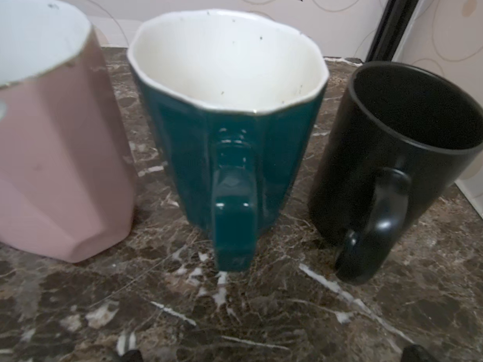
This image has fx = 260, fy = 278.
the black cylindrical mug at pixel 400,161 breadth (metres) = 0.071
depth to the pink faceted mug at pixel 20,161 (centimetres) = 10.3
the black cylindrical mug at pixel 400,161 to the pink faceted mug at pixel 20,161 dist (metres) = 0.162
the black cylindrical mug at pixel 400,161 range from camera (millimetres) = 128
